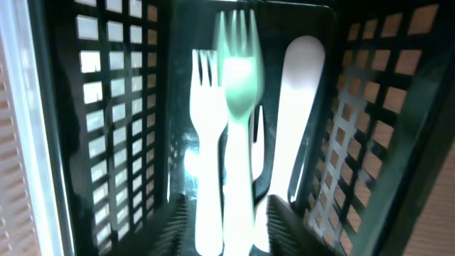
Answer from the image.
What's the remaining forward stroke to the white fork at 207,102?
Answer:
0.07 m
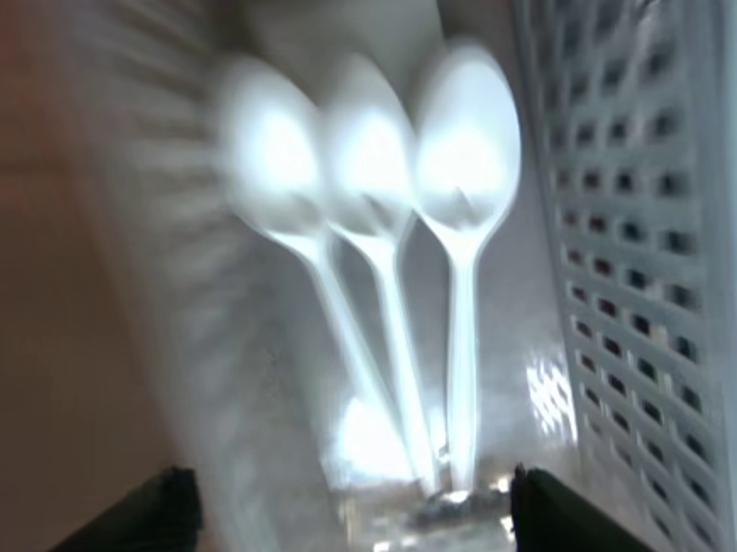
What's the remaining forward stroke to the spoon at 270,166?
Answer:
0.10 m
